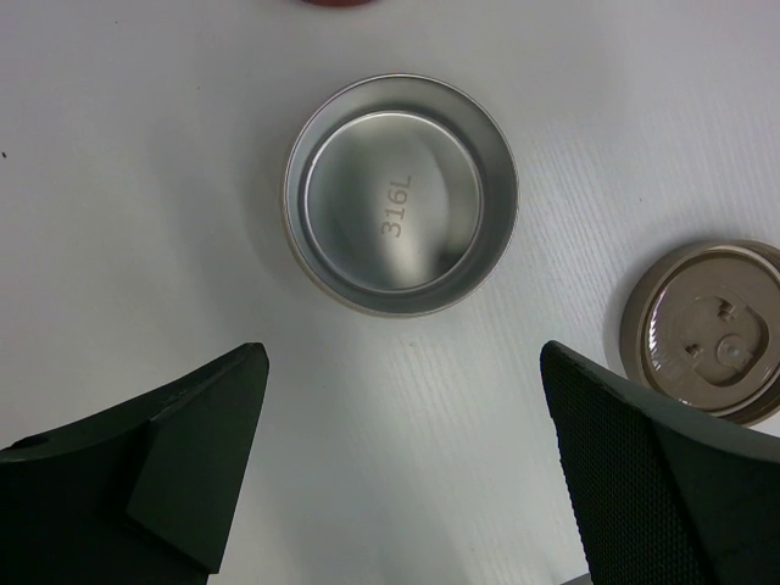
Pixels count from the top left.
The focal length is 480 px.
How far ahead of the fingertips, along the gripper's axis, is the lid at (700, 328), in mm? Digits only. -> 90
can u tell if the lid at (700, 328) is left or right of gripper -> right
